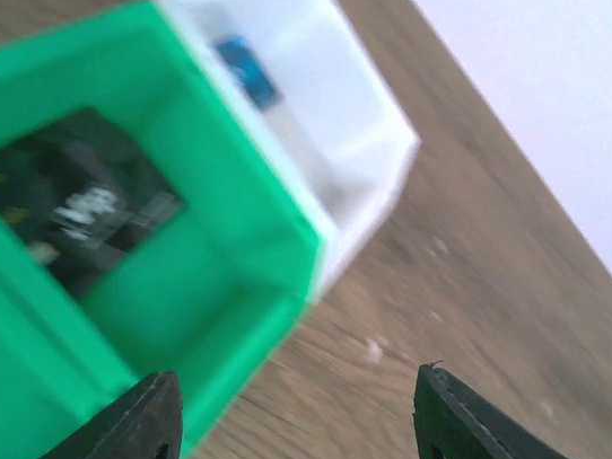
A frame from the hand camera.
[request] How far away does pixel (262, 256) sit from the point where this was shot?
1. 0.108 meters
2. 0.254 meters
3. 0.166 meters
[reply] 2
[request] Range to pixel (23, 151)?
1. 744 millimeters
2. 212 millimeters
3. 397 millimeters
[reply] 2
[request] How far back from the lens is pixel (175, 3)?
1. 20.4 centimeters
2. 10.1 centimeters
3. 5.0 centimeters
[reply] 1
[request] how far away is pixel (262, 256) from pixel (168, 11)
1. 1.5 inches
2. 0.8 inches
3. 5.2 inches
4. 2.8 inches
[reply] 3
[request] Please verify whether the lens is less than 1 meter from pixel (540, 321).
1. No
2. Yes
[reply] 2
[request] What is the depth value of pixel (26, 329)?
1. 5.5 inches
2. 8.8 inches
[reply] 1
